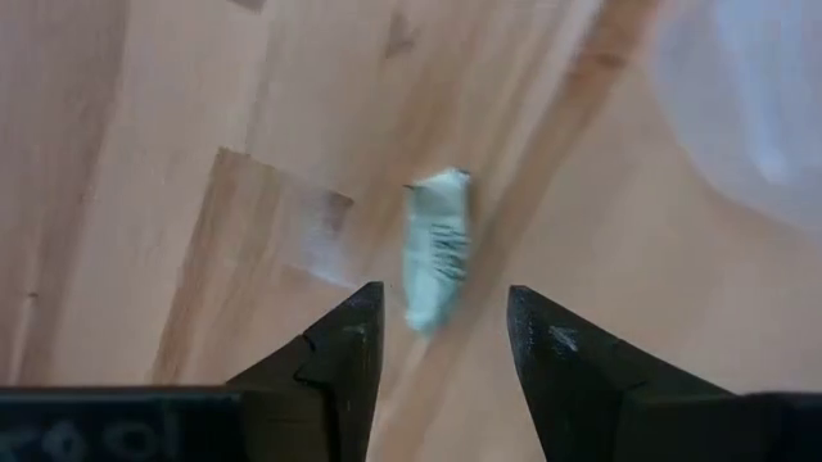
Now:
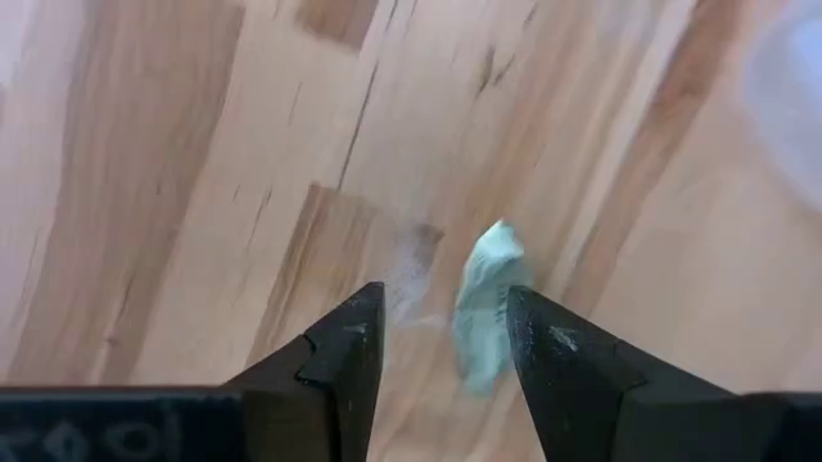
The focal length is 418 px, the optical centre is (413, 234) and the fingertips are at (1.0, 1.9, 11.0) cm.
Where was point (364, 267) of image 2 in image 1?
[275, 231]
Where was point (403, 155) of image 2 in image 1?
[311, 122]
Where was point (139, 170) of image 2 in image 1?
[40, 130]
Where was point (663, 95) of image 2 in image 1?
[580, 66]
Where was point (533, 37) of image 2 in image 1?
[443, 5]
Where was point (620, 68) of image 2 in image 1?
[536, 36]
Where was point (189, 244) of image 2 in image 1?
[99, 208]
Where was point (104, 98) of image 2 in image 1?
out of view
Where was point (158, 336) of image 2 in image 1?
[80, 292]
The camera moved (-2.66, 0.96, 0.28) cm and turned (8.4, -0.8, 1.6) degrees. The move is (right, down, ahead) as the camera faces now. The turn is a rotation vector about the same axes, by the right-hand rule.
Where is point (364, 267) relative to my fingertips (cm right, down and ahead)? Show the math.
Same point in image 1: (275, 231)
Lens distortion: small
With the camera's turn undone = (275, 231) rotated by (-8.4, 0.8, -1.6) degrees = (281, 296)
Shift in x = 281 - 364 = -83 px
Pixels from centre = 281 - 413 = -132 px
Depth = (focal length × move right - pixels from centre × move ahead) / shift = (418 × (-2.66) - (-132) × 0.28) / (-83) = (-1111.88 - (-36.96)) / (-83) = -1074.92 / (-83) = 13.0 cm
Right of the camera = (x - centre x) × depth / focal length = (364 - 413) × 13.0 / 418 = -1.5 cm
Down from the camera = (y - centre y) × depth / focal length = (267 - 234) × 13.0 / 418 = 1.0 cm
From the fingertips = (right, down, depth) - fingertips = (-1.5, 1.0, 13.0) - (1.0, 1.9, 11.0) = (-2.5, -0.9, 2.0) cm
Would closing now pinch that exact spot? no
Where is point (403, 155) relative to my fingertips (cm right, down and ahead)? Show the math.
Same point in image 1: (311, 122)
Lens distortion: small
With the camera's turn undone = (311, 122) rotated by (-8.4, 0.8, -1.6) degrees = (318, 189)
Shift in x = 318 - 403 = -85 px
Pixels from centre = 318 - 413 = -95 px
Depth = (focal length × move right - pixels from centre × move ahead) / shift = (418 × (-2.66) - (-95) × 0.28) / (-85) = (-1111.88 - (-26.6)) / (-85) = -1085.28 / (-85) = 12.8 cm
Right of the camera = (x - centre x) × depth / focal length = (403 - 413) × 12.8 / 418 = -0.3 cm
Down from the camera = (y - centre y) × depth / focal length = (155 - 234) × 12.8 / 418 = -2.4 cm
From the fingertips = (right, down, depth) - fingertips = (-0.3, -2.4, 12.8) - (1.0, 1.9, 11.0) = (-1.3, -4.3, 1.8) cm
Would closing now pinch that exact spot? no
